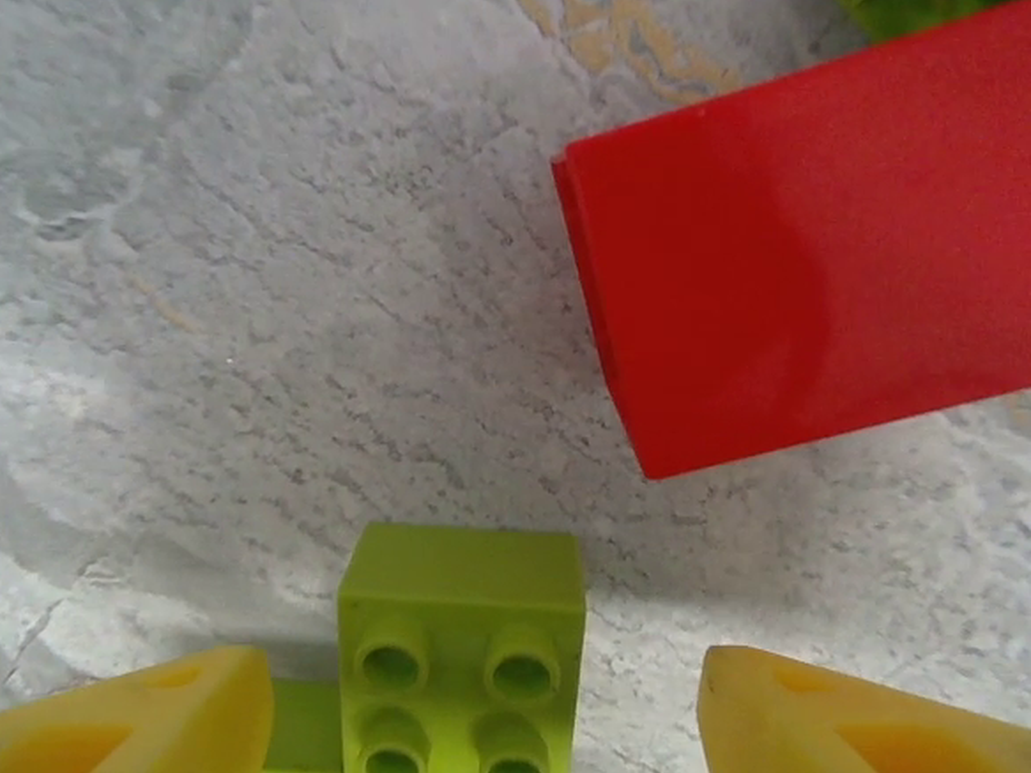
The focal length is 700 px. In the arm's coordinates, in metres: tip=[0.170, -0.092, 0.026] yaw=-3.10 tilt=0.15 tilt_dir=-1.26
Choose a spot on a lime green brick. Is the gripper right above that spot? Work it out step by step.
Lime green brick: pixel (462, 680)
Where the gripper would land: (483, 684)
Gap right in the picture: about -0.003 m
Gap up in the picture: about 0.002 m
Picture right, in the arm's axes = (cos(yaw), sin(yaw)) = (cos(-3.10), sin(-3.10)) = (-0.999, -0.042)
Picture up, in the arm's axes = (-sin(yaw), cos(yaw)) = (0.042, -0.999)
Move = gap right * picture right + gap up * picture up = -0.003 * (-0.999, -0.042) + 0.002 * (0.042, -0.999) = (0.003, -0.002) m
Target = tip + move = (0.170, -0.092) + (0.003, -0.002) = (0.173, -0.094) m
Distance to move = sqrt(0.003^2 + (-0.002)^2) = 0.004 m
Lined up (within 0.02 m)? 0.004 < 0.02, so yes
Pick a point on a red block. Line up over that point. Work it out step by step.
Red block: pixel (803, 266)
Where the gripper would land: (483, 684)
Gap right in the picture: about 0.028 m
Gap up in the picture: about 0.056 m
Picture right, in the arm's axes = (cos(yaw), sin(yaw)) = (cos(-3.10), sin(-3.10)) = (-0.999, -0.042)
Picture up, in the arm's axes = (-sin(yaw), cos(yaw)) = (0.042, -0.999)
Move = gap right * picture right + gap up * picture up = 0.028 * (-0.999, -0.042) + 0.056 * (0.042, -0.999) = (-0.026, -0.057) m
Target = tip + move = (0.170, -0.092) + (-0.026, -0.057) = (0.144, -0.149) m
Distance to move = sqrt((-0.026)^2 + (-0.057)^2) = 0.063 m
Lined up to begin with (within 0.02 m)? 0.063 >= 0.02, so no
